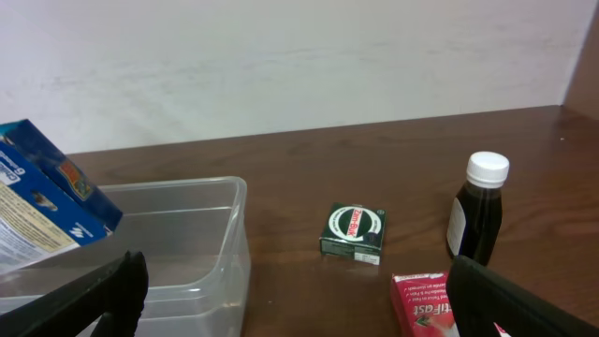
How far to the left or right of where the gripper is pointing is the small green box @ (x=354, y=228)? Maybe 5.9 centimeters right.
Operator check: the white cap left or right of TCP? The answer is right.
How far forward, along the gripper's axis, is the white cap from the tips of the jaws? About 15.4 centimeters, forward only.
